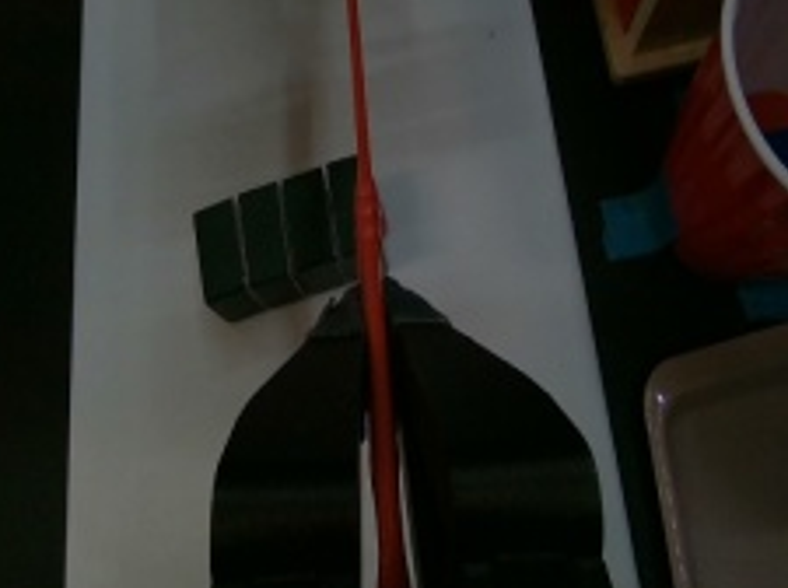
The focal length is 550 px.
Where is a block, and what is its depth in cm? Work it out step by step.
Location: (222, 274)
Endpoints: (200, 268), (244, 257)
Size in pixels = sqrt((244 - 200)^2 + (268 - 257)^2) = 45 px
Actual size ≈ 2.3 cm
Distance = focal length * actual size / size in pixels = 550 * 2.3 / 45 = 28.1 cm
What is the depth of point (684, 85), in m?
0.290
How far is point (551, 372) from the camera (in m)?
0.265
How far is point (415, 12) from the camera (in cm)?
32.7
